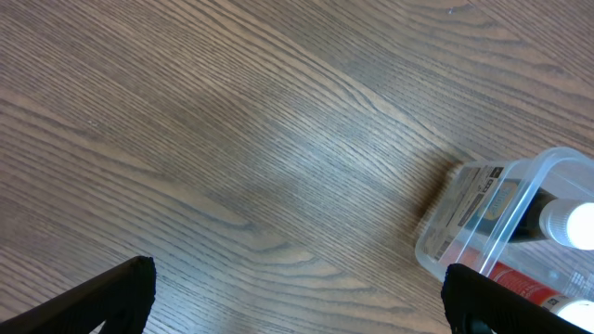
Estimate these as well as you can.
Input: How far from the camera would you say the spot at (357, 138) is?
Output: Roughly 28.1 centimetres from the viewpoint.
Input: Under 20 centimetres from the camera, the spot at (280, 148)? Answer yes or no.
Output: no
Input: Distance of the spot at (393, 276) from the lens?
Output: Close to 29.2 centimetres.
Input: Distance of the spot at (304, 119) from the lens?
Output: The camera is 27.5 centimetres from the spot at (304, 119).
